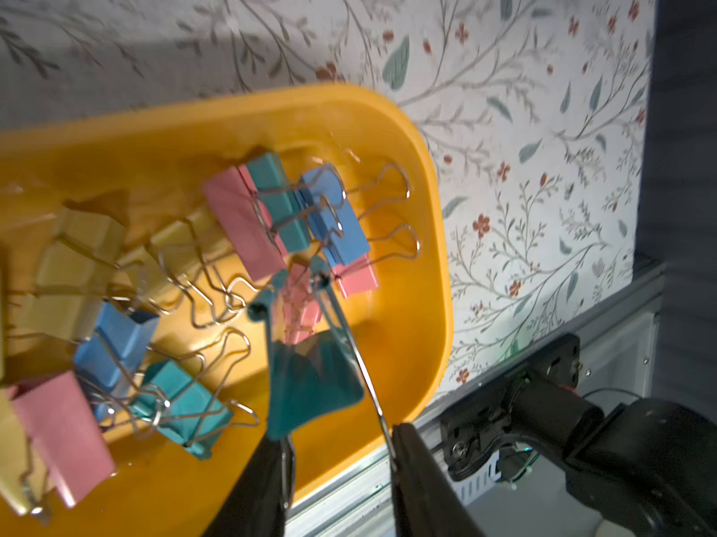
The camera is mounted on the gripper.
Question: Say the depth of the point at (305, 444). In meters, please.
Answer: 0.158 meters

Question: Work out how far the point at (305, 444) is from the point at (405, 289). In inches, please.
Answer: 3.9 inches

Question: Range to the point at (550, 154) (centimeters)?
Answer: 28.7 centimeters

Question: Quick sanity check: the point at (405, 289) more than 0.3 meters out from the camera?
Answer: no

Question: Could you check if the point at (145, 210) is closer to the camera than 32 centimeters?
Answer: yes

